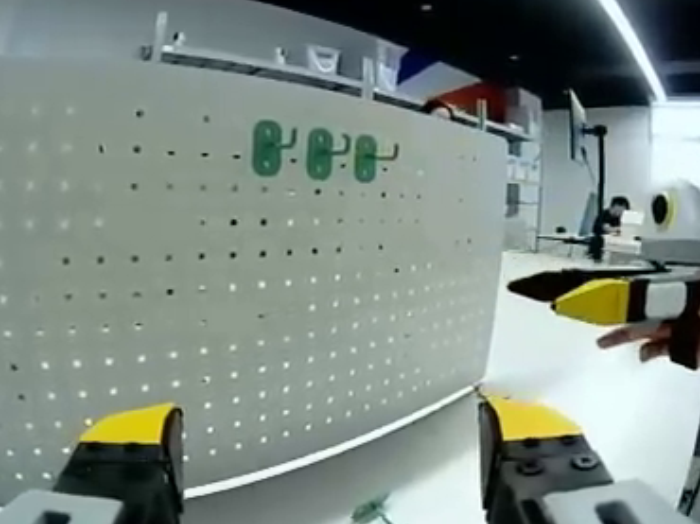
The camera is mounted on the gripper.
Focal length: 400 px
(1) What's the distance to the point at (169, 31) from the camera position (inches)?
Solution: About 89.8 in
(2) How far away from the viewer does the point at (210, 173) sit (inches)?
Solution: About 11.0 in
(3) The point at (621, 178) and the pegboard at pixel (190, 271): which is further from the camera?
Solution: The point at (621, 178)
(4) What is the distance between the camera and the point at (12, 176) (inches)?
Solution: About 7.4 in
